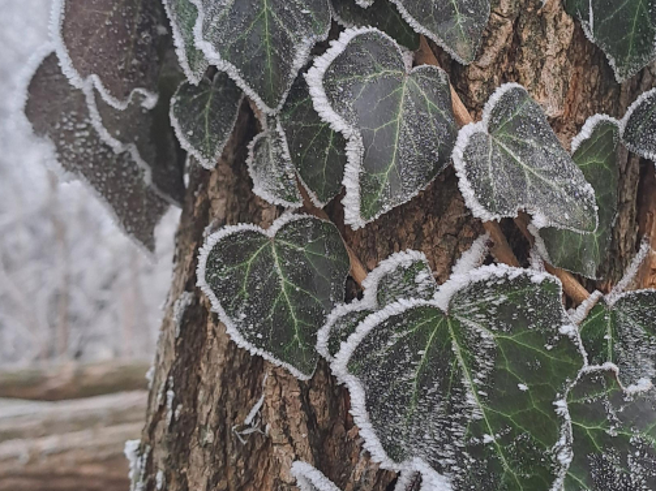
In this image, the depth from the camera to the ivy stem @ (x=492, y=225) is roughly twenty-seven centimetres.
